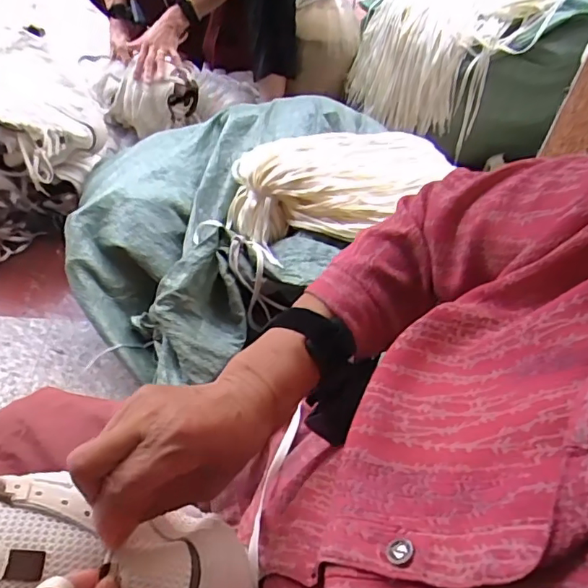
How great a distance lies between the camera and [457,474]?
0.245 meters

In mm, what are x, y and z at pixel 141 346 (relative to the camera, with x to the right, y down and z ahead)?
(-259, 90, 886)

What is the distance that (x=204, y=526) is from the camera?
1.066ft

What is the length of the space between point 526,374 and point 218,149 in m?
0.783

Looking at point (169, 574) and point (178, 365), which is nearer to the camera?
point (169, 574)

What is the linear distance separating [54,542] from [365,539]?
185mm

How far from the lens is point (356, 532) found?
24.9 cm

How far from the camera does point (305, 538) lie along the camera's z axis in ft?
1.026

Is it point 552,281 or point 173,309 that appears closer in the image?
point 552,281

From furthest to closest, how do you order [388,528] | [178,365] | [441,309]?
1. [178,365]
2. [441,309]
3. [388,528]

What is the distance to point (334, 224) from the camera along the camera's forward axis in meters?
0.814

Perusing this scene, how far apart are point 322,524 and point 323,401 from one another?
89mm

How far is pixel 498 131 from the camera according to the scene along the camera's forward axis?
4.150ft

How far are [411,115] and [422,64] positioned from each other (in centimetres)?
11.1

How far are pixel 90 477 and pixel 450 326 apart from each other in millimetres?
220

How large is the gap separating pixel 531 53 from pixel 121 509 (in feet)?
4.004

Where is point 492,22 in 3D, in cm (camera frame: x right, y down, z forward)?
(43.4, -59.3, 117.2)

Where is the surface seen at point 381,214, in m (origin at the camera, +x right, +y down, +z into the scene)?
(0.134, -0.123, 0.818)

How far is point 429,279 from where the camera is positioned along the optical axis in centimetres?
38.9

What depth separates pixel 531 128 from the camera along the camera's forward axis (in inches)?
50.09

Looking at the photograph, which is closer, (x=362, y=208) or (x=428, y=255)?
(x=428, y=255)

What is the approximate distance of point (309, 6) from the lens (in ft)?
4.201

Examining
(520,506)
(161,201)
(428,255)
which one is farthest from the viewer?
(161,201)
